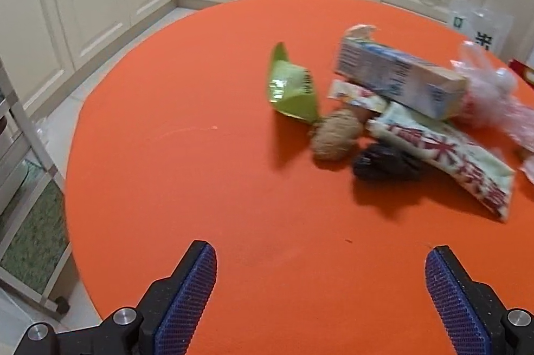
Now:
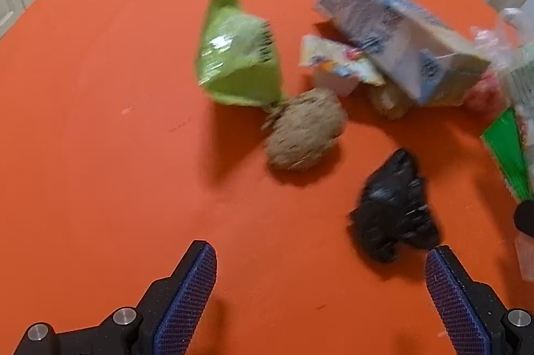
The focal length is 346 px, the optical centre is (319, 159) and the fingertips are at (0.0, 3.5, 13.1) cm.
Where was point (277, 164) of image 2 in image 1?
[318, 155]
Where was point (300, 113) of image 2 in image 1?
[332, 123]
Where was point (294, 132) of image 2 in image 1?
[328, 134]
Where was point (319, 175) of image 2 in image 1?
[346, 162]
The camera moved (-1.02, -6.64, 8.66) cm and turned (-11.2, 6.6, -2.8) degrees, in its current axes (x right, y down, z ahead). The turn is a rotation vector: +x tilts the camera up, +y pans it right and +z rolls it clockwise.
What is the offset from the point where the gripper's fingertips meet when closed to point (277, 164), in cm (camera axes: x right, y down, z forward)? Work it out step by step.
Match in image 1: (318, 155)
Lens distortion: small
With the camera's turn undone = (318, 155) rotated by (11.2, -6.6, 2.8) degrees = (279, 85)
Disparity in y = 85 - 164 = -79 px
Pixels from centre = 85 - 159 = -74 px
Depth = (focal length * move down - pixels from centre * move ahead) / disparity = (346 * (-6.64) - (-74) * 8.66) / (-79) = (-2297.44 - (-640.84)) / (-79) = -1656.6 / (-79) = 21.0 cm
Right of the camera = (x - centre x) * depth / focal length = (277 - 319) * 21.0 / 346 = -2.5 cm
Down from the camera = (y - centre y) * depth / focal length = (164 - 159) * 21.0 / 346 = 0.3 cm
From the fingertips = (right, down, depth) - fingertips = (-2.5, 0.3, 21.0) - (0.0, 3.5, 13.1) = (-2.5, -3.2, 7.9) cm
Between the fingers? no
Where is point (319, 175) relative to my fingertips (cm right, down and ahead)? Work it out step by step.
Match in image 1: (346, 162)
Lens distortion: small
With the camera's turn undone = (346, 162) rotated by (11.2, -6.6, 2.8) degrees = (308, 94)
Disparity in y = 94 - 175 = -81 px
Pixels from centre = 94 - 159 = -65 px
Depth = (focal length * move down - pixels from centre * move ahead) / disparity = (346 * (-6.64) - (-65) * 8.66) / (-81) = (-2297.44 - (-562.9)) / (-81) = -1734.54 / (-81) = 21.4 cm
Right of the camera = (x - centre x) * depth / focal length = (319 - 319) * 21.4 / 346 = 0.0 cm
Down from the camera = (y - centre y) * depth / focal length = (175 - 159) * 21.4 / 346 = 1.0 cm
From the fingertips = (right, down, depth) - fingertips = (0.0, 1.0, 21.4) - (0.0, 3.5, 13.1) = (0.0, -2.5, 8.3) cm
Between the fingers? no
